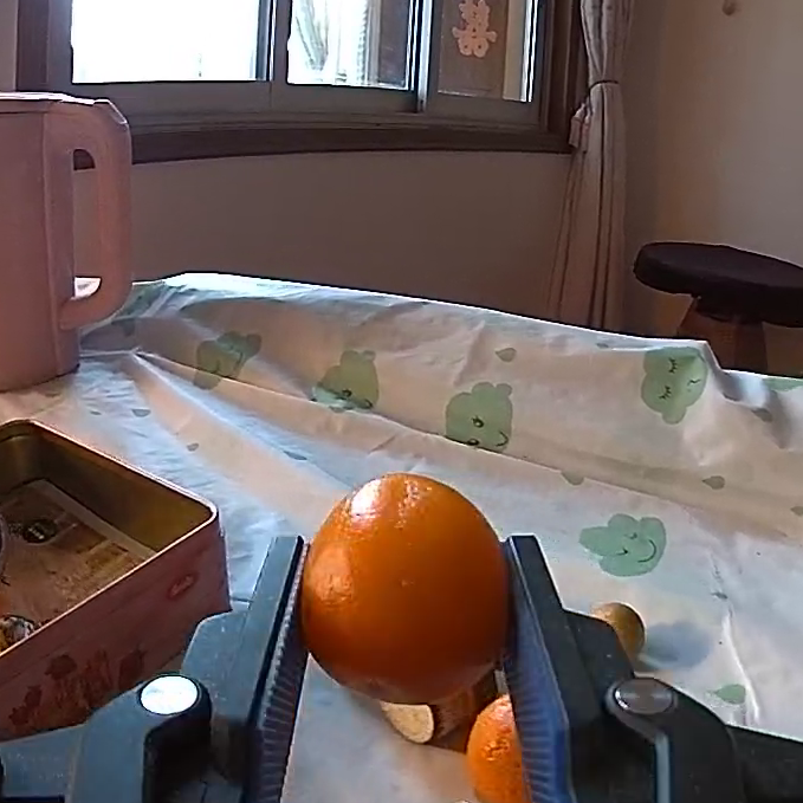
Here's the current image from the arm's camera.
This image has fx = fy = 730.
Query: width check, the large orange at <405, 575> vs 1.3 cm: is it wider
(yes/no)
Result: Yes.
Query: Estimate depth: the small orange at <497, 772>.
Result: About 19.3 cm.
